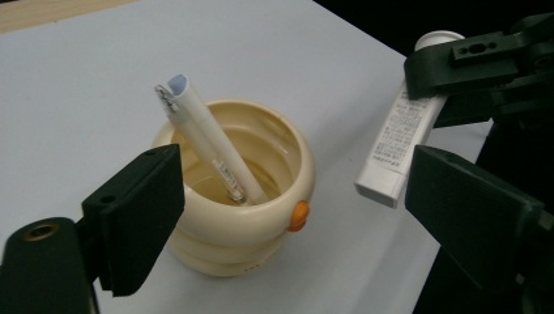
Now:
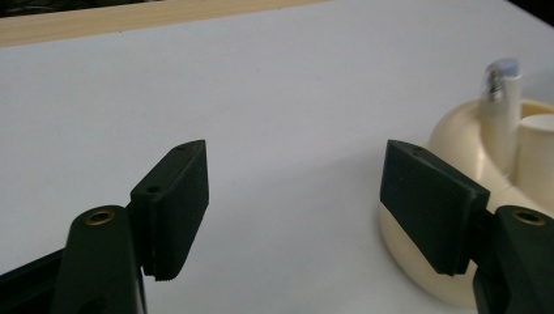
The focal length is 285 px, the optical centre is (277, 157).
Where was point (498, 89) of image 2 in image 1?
[172, 103]
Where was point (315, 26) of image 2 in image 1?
[100, 38]
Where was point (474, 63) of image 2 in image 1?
[263, 52]
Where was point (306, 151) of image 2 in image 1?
[89, 178]
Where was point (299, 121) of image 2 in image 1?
[81, 147]
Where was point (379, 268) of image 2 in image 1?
[168, 270]
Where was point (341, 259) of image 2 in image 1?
hidden
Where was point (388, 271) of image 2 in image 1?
[177, 269]
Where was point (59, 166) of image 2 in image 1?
out of view
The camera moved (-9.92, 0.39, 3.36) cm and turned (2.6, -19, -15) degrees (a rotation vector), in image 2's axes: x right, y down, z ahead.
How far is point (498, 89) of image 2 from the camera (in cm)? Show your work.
Match in image 1: (172, 103)
Lens distortion: small
Corrected for the turn = (172, 103) rotated by (-2.6, 19, 15) degrees = (285, 107)
Shift in x = 285 - 498 = -213 px
Pixels from centre = 285 - 277 = 8 px
Depth = (focal length * move right - pixels from centre * move ahead) / shift = (285 * (-9.92) - 8 * 3.36) / (-213) = (-2827.2 - 26.88) / (-213) = -2854.08 / (-213) = 13.4 cm
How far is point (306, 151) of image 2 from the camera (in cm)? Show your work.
Match in image 1: (89, 178)
Lens distortion: small
Corrected for the turn = (89, 178) rotated by (-2.6, 19, 15) degrees = (202, 156)
Shift in x = 202 - 306 = -104 px
Pixels from centre = 202 - 277 = -75 px
Depth = (focal length * move right - pixels from centre * move ahead) / shift = (285 * (-9.92) - (-75) * 3.36) / (-104) = (-2827.2 - (-252)) / (-104) = -2575.2 / (-104) = 24.8 cm
